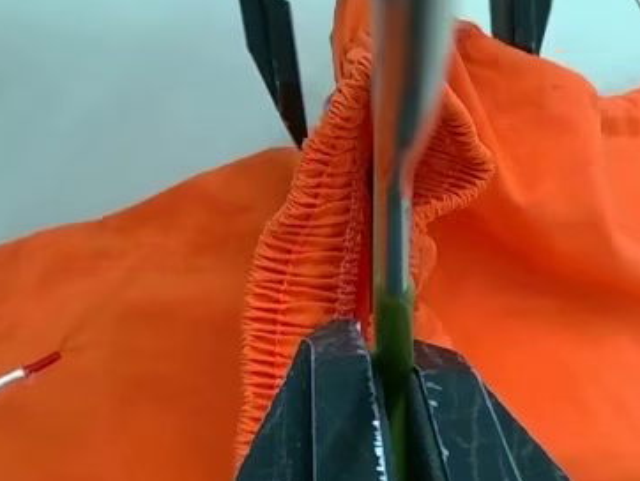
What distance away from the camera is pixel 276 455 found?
6.6 cm

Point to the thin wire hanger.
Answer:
[403, 43]

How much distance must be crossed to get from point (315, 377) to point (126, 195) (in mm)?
225

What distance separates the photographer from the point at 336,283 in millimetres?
124

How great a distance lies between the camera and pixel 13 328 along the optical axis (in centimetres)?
24.2

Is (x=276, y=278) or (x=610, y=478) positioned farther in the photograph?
(x=610, y=478)

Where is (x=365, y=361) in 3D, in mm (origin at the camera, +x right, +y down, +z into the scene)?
(5, 13, 76)

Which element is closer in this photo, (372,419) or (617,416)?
(372,419)

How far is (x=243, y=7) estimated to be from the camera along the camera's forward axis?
228 millimetres

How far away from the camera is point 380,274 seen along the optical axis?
0.271ft

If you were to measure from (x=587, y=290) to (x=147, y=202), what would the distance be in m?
0.164

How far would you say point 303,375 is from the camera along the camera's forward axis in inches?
2.97

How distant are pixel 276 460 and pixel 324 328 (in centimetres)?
2.1

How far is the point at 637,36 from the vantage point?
0.339 meters

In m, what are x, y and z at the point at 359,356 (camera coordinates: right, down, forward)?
(0.004, 0.013, 0.077)

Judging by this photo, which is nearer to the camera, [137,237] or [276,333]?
[276,333]

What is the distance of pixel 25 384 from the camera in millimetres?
232

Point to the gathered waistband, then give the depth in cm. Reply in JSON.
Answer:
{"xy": [356, 184], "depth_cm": 12.1}
